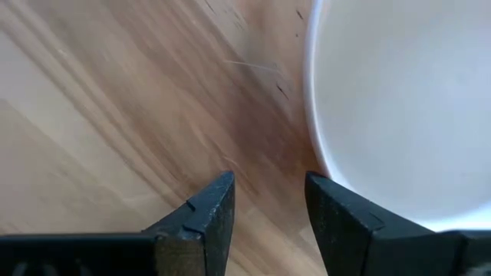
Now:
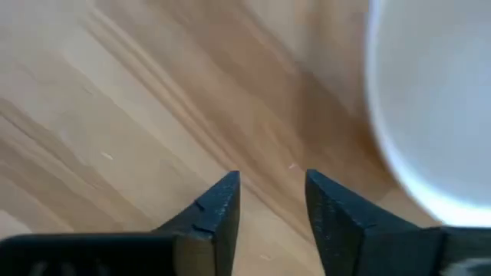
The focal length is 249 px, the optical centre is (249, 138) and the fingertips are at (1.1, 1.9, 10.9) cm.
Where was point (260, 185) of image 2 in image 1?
[183, 196]
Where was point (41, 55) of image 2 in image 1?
out of view
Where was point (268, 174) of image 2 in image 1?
[193, 183]
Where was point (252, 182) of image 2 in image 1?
[173, 193]
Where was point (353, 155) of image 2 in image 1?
[290, 165]
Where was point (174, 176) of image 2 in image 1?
[68, 186]
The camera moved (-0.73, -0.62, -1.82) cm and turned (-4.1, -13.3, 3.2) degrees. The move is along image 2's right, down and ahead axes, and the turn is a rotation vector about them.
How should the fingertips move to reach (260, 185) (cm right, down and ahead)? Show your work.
In image 1: (183, 196)
Lens distortion: small
Corrected for the turn = (183, 196) rotated by (4.1, 13.3, -3.2) degrees = (245, 178)
Shift in x = 245 − 260 = -15 px
Pixels from centre = 245 − 249 = -4 px
Depth = (focal length × move right − pixels from centre × move ahead) ÷ shift = (249 × (-0.73) − (-4) × (-1.82)) ÷ (-15) = (-181.77 − 7.28) ÷ (-15) = -189.05 ÷ (-15) = 12.6 cm
Right of the camera = (x − centre x) × depth ÷ focal length = (260 − 249) × 12.6 ÷ 249 = 0.6 cm
Down from the camera = (y − centre y) × depth ÷ focal length = (185 − 138) × 12.6 ÷ 249 = 2.4 cm
From the fingertips = (right, down, depth) − fingertips = (0.6, 2.4, 12.6) − (1.1, 1.9, 10.9) = (-0.5, 0.5, 1.7) cm
Between the fingers? maybe
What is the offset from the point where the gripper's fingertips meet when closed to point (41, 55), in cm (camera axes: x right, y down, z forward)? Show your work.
In image 1: out of view, so can't triangulate
Estimated depth ≈ 11.6 cm
Right of the camera ≈ -9.9 cm
Down from the camera ≈ -3.9 cm
From the fingertips = (right, down, depth) − fingertips = (-9.9, -3.9, 11.6) − (1.1, 1.9, 10.9) = (-11.0, -5.8, 0.7) cm
Between the fingers? no
